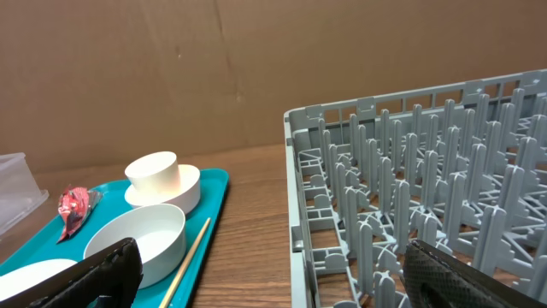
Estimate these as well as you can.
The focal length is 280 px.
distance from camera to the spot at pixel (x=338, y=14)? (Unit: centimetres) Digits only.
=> 51.9
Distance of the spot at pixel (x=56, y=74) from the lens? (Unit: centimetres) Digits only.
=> 61.0
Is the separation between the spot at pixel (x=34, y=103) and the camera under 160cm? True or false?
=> true
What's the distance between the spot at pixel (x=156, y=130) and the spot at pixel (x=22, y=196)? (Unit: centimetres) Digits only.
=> 28.6
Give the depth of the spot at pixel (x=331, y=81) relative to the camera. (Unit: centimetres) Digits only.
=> 57.4
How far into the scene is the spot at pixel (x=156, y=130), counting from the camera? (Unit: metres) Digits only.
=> 0.648
